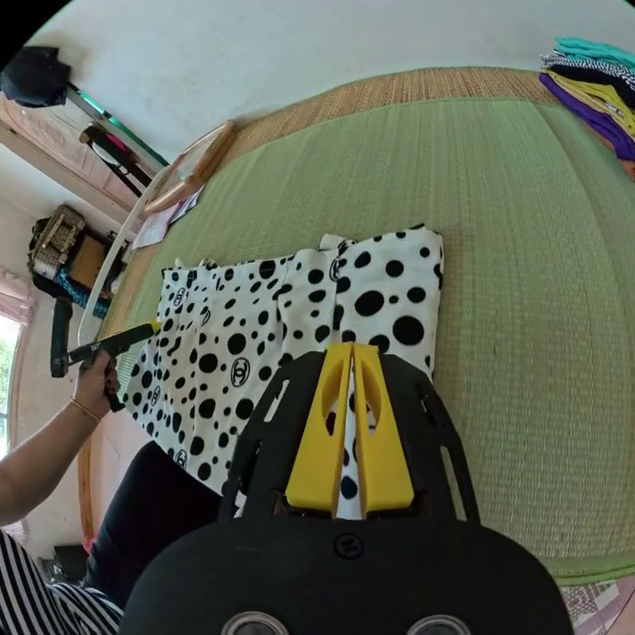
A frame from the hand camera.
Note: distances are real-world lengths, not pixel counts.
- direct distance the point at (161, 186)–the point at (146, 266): 0.438 m
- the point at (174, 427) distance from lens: 0.353 m
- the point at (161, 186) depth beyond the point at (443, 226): 0.646 m
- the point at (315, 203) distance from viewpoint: 0.413 m
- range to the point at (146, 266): 0.764 m
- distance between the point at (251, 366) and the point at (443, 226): 0.307 m
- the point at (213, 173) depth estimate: 0.773 m
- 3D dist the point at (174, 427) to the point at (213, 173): 0.806 m
